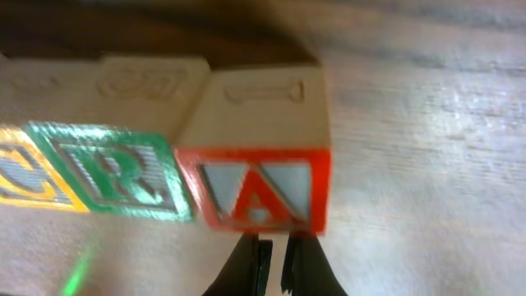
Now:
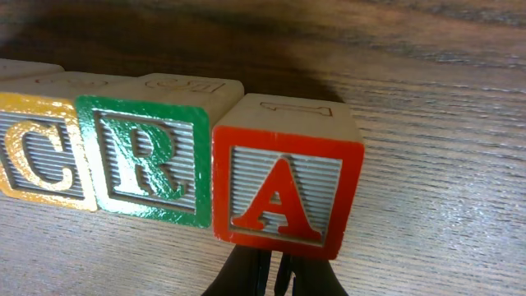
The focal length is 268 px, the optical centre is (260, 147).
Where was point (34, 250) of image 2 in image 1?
[49, 213]
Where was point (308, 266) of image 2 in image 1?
on the gripper
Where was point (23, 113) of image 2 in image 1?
out of view
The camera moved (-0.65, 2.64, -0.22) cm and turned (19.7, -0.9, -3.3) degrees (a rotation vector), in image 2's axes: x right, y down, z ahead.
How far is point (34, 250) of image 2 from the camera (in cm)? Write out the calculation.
In image 1: (49, 213)
Lens distortion: small
With the camera's turn undone = (49, 213) rotated by (-19.7, 0.9, 3.3) degrees = (17, 308)
Shift in y = 308 − 250 = 58 px
Pixels from centre = 308 − 147 = 161 px
Depth = (focal length × move down − pixels from centre × move ahead) ÷ shift = (268 × 2.64 − 161 × (-0.22)) ÷ 58 = (707.52 − (-35.42)) ÷ 58 = 742.94 ÷ 58 = 12.8 cm
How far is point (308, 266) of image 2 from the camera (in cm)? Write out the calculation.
In image 1: it moves with the camera, so can't triangulate
Depth by eye ≈ 6.4 cm
